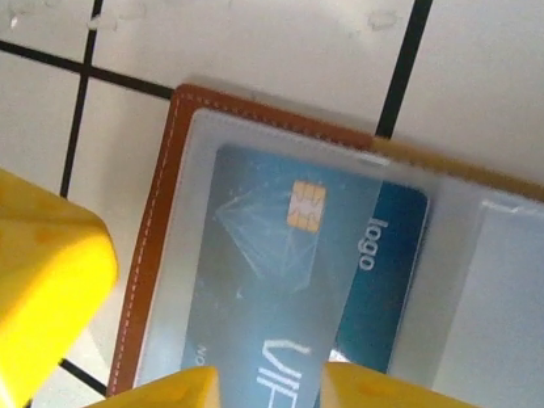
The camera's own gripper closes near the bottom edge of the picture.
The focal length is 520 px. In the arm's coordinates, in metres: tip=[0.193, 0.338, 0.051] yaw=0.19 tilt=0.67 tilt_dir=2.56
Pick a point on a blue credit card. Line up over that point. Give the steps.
Blue credit card: at (307, 253)
Going straight down, the gripper lands at: (334, 345)
Error right in the image ≈ -0.006 m
Error up in the image ≈ 0.022 m
Image right, in the arm's axes = (cos(yaw), sin(yaw)) = (cos(0.19), sin(0.19)) = (0.982, 0.189)
Image up, in the arm's axes = (-sin(yaw), cos(yaw)) = (-0.189, 0.982)
Move = error right * image right + error up * image up = -0.006 * (0.982, 0.189) + 0.022 * (-0.189, 0.982) = (-0.010, 0.020) m
Goal = tip + move = (0.193, 0.338) + (-0.010, 0.020) = (0.183, 0.358) m
Distance to move = sqrt((-0.010)^2 + 0.020^2) = 0.022 m
Lined up already (within 0.02 m)? 0.022 >= 0.02, so no
